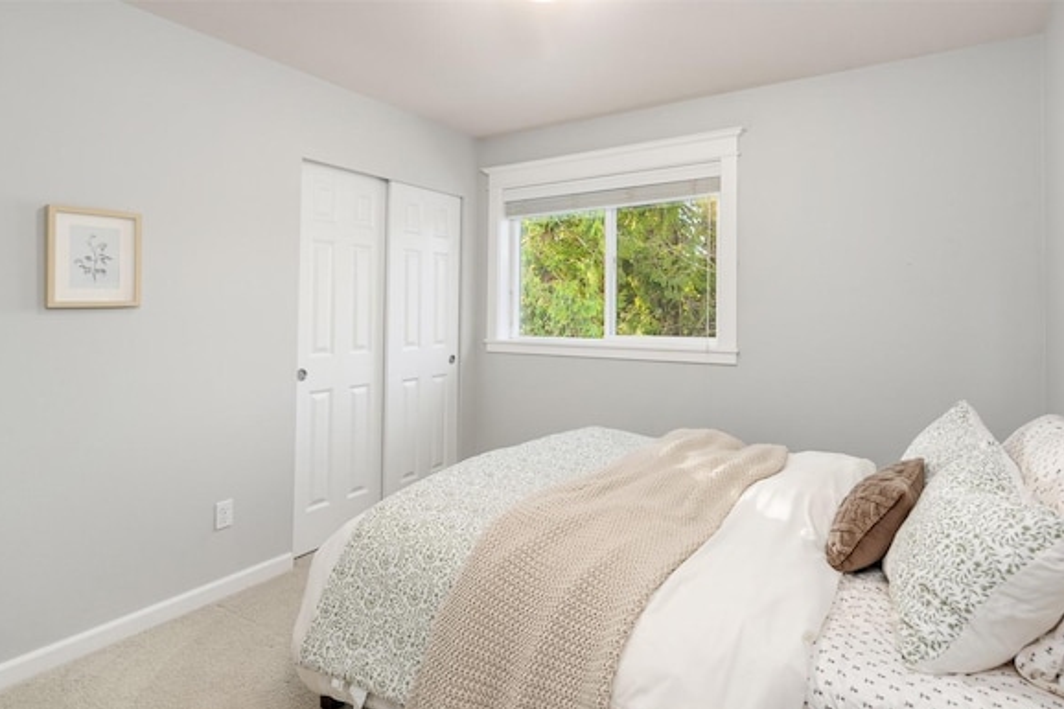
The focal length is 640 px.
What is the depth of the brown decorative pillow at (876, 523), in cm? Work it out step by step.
Opposite edges: (913, 458), (843, 574)
Real span ≈ 33.9 cm
Apparent span = √((913 - 843)² + (574 - 458)²) = 135 px
Depth = focal length · real span / apparent span = 640 · 33.9 / 135 = 160.7 cm
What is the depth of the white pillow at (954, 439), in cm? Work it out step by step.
Opposite edges: (902, 459), (974, 408)
Real span ≈ 27.2 cm
Apparent span = √((974 - 902)² + (459 - 408)²) = 88 px
Depth = focal length · real span / apparent span = 640 · 27.2 / 88 = 197.8 cm
